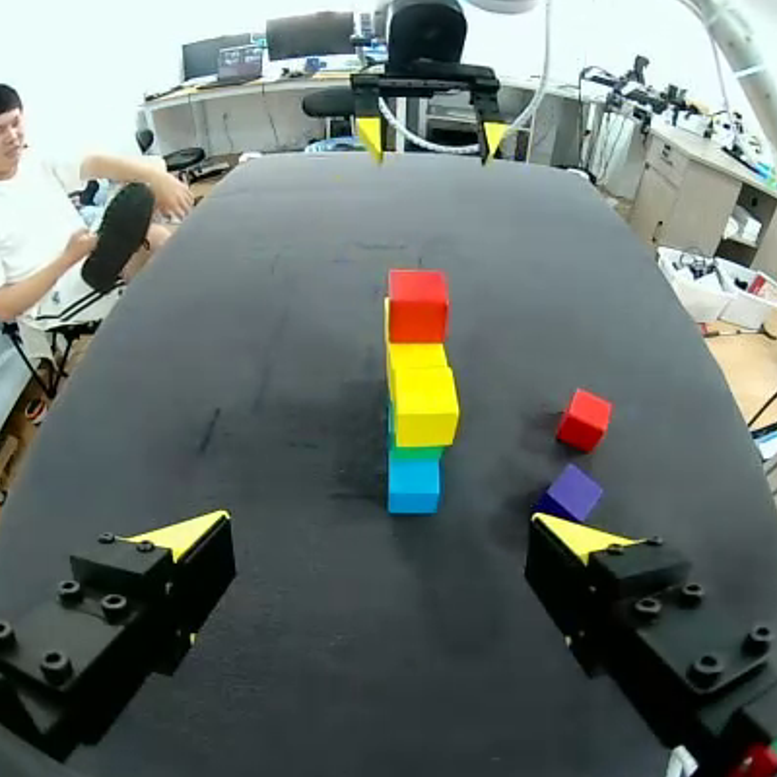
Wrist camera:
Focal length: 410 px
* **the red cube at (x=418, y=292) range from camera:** 21.1 cm
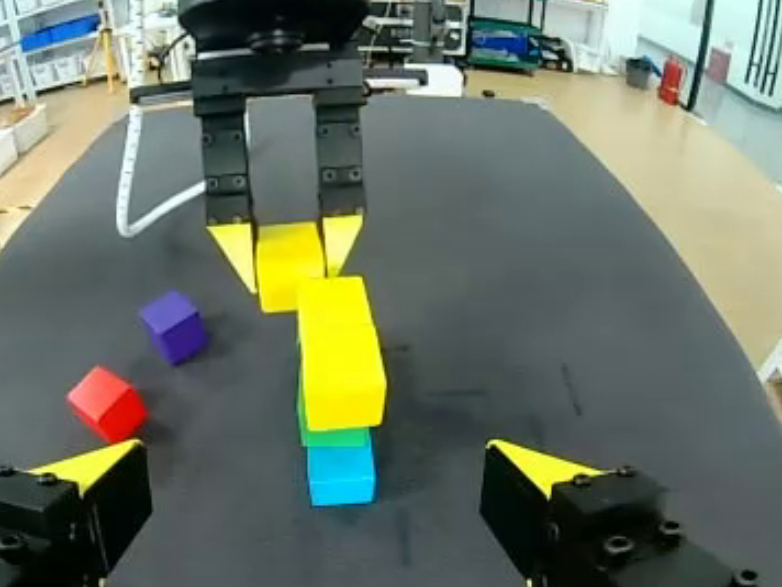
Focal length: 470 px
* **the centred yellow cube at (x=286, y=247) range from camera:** 21.8 cm
